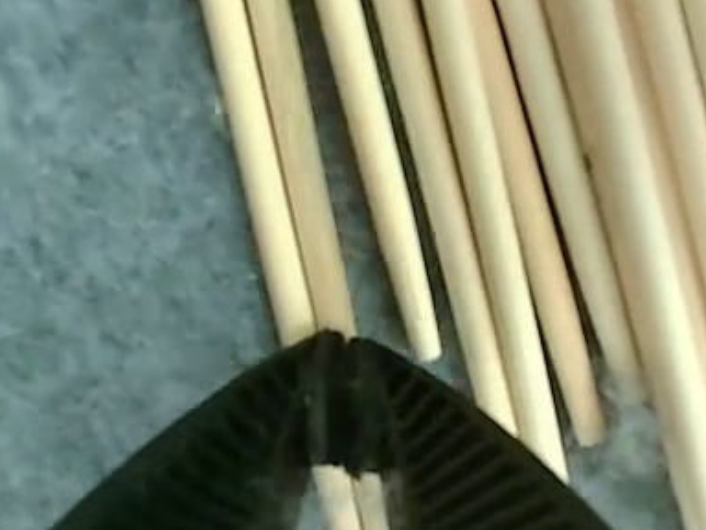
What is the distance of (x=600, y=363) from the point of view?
0.404 feet

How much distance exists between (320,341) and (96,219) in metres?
0.037

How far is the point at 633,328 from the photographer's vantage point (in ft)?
0.398

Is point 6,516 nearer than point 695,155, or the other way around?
point 695,155

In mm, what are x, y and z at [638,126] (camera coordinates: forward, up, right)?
(111, 19, 39)

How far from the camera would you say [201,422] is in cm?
10.3

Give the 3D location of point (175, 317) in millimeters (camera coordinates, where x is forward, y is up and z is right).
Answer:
(125, -8, -26)

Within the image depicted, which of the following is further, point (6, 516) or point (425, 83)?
point (6, 516)

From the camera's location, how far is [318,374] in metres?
0.111

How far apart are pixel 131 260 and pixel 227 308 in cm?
1.5

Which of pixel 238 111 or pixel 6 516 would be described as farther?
pixel 6 516

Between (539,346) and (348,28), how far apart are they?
0.054 metres

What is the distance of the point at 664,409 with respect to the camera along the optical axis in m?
0.121

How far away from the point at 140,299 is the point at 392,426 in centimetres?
4.4

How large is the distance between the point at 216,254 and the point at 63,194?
23mm

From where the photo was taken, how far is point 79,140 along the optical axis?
0.389 ft

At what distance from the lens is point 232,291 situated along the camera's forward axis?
0.407 feet

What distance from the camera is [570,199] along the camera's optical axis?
0.115 meters

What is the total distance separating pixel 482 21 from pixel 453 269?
0.035m

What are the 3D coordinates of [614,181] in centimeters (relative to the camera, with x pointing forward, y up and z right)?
(11.3, 1.2, 3.7)

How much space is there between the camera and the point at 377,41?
0.113m
